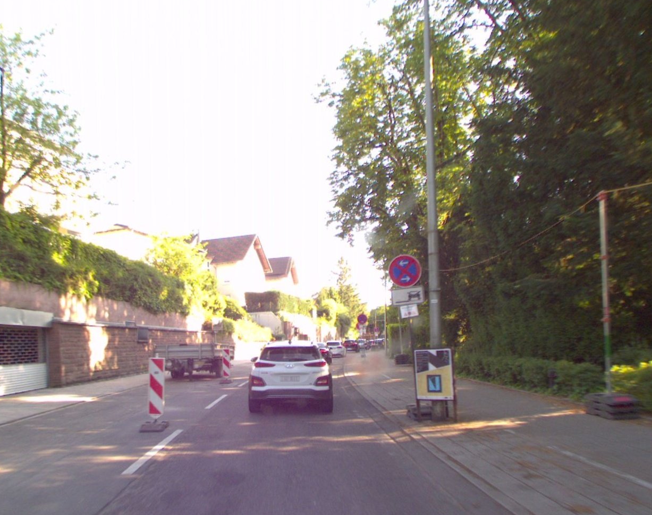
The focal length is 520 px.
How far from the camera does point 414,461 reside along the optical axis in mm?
6400

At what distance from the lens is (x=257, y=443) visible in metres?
7.28

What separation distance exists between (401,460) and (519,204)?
8200 mm

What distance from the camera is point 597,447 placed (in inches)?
256

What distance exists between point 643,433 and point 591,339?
5.40m

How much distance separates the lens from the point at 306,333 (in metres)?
69.9

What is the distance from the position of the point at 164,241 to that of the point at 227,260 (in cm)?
2742

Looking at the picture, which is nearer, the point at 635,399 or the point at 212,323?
the point at 635,399

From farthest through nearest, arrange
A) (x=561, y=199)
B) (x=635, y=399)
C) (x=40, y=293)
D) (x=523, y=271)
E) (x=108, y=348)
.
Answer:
(x=108, y=348) → (x=40, y=293) → (x=523, y=271) → (x=561, y=199) → (x=635, y=399)

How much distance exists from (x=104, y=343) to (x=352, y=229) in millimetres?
15873

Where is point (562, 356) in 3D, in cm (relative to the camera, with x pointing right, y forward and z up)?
(529, 1269, -232)

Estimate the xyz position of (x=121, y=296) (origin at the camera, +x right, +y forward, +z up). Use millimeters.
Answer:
(-10234, 24288, -1840)

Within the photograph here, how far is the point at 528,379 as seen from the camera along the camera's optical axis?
12.4m

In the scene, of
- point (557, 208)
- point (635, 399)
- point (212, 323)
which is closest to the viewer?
point (635, 399)

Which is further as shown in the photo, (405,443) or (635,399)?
(635,399)

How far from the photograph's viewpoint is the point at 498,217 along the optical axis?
1314 cm

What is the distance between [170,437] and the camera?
25.3 ft

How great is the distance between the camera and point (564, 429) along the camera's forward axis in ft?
25.3

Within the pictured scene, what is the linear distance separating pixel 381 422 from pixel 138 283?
20070mm

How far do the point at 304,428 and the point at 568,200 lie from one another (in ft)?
24.3

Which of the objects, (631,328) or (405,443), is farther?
(631,328)

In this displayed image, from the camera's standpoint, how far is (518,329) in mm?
13916

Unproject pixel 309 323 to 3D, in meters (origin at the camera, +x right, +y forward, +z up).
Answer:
(-2.81, 72.57, -9.32)
